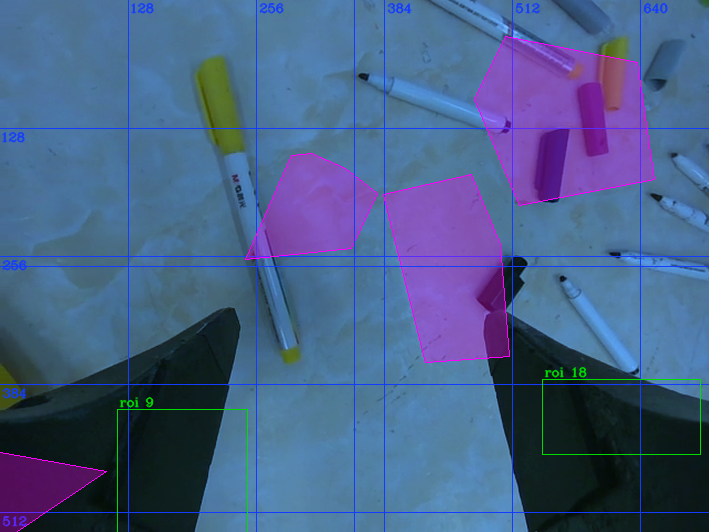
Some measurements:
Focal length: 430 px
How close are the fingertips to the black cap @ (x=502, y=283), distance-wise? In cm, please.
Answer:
11.5 centimetres
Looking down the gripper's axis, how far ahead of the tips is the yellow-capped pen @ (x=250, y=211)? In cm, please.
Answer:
6.3 centimetres
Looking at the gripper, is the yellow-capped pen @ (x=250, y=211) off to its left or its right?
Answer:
left
